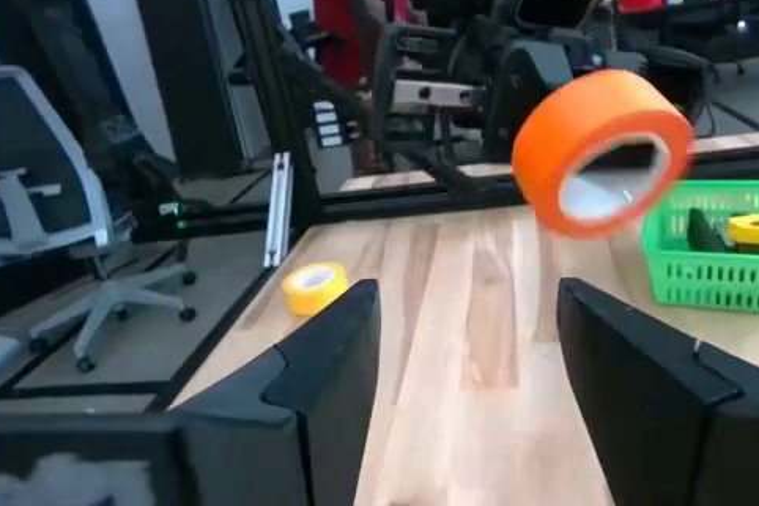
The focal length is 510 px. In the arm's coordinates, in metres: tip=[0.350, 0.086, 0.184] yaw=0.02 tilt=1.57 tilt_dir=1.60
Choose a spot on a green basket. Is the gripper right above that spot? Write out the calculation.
Green basket: at (726, 273)
Where the gripper would land: below the picture
Offset right in the picture ~ 0.182 m
Offset up in the picture ~ 0.246 m
Picture right, in the arm's axes = (cos(yaw), sin(yaw)) = (cos(0.02), sin(0.02)) = (1.000, 0.020)
Picture up, in the arm's axes = (-sin(yaw), cos(yaw)) = (-0.020, 1.000)
Move = offset right * picture right + offset up * picture up = 0.182 * (1.000, 0.020) + 0.246 * (-0.020, 1.000) = (0.177, 0.250) m
New position = tip + move = (0.350, 0.086) + (0.177, 0.250) = (0.527, 0.336) m
Length of the move = sqrt(0.177**2 + 0.250**2) = 0.306 m
Lined up (within 0.02 m)? 0.306 >= 0.02, so no
